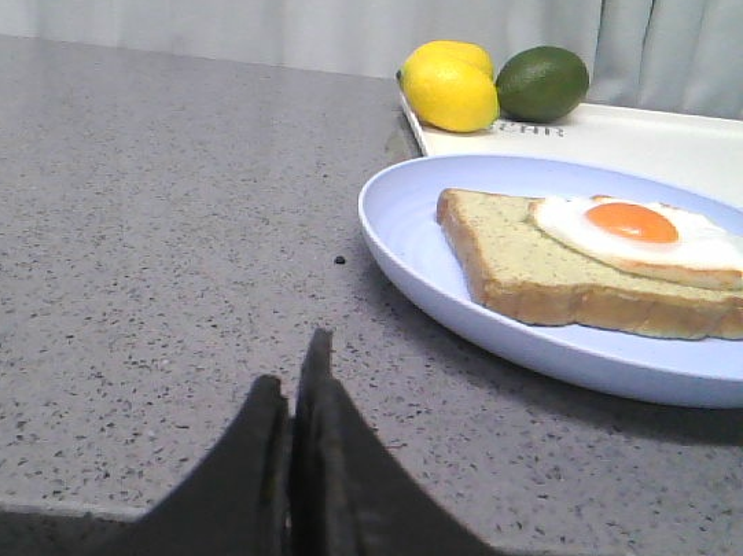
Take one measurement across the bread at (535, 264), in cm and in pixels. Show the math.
True span ≈ 13.3 cm
Edges: (439, 221), (701, 338)
Span in the image = √((701 - 439)² + (338 - 221)²) = 287 px
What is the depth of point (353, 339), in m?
0.270
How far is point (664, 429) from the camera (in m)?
0.239
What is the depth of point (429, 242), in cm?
35.2
